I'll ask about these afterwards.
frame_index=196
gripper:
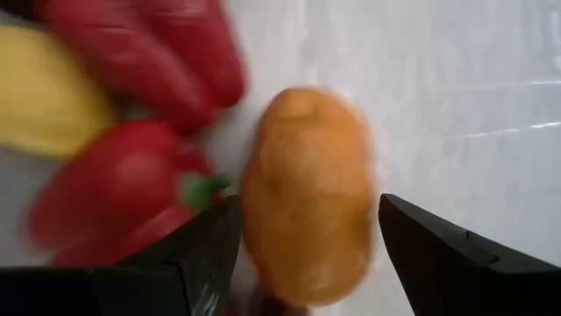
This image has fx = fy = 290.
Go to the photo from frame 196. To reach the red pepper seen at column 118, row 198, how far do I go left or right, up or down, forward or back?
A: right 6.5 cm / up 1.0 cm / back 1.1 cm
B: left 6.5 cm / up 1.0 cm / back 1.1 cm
B
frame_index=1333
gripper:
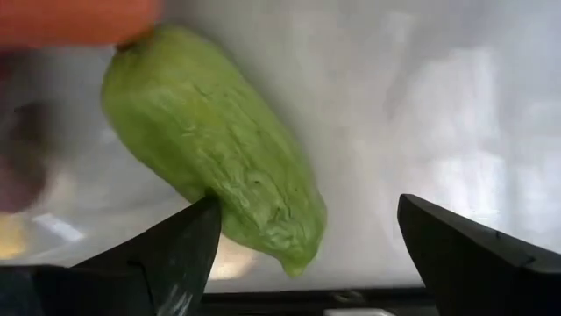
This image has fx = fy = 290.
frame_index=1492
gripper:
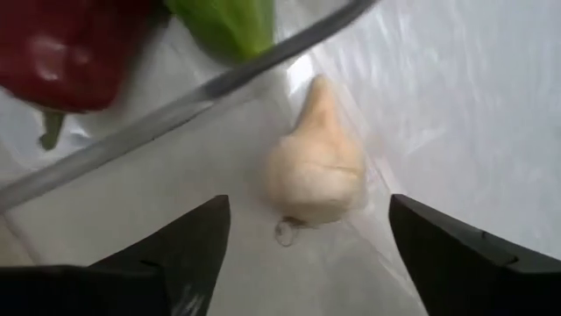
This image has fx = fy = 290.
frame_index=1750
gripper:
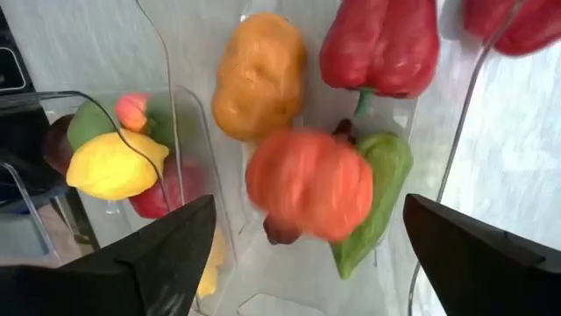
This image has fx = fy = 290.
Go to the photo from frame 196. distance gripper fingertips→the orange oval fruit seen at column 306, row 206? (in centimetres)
0.2 cm.
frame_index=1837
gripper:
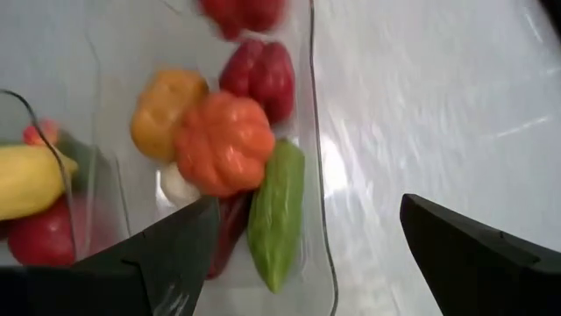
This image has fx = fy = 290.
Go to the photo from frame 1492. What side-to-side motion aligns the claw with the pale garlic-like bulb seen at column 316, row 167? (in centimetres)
Right 0.6 cm.
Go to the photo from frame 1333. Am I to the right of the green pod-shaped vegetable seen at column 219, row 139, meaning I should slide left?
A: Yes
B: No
A
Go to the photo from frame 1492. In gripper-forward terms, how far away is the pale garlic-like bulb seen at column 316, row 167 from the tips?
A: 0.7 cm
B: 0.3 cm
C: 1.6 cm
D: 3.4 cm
D
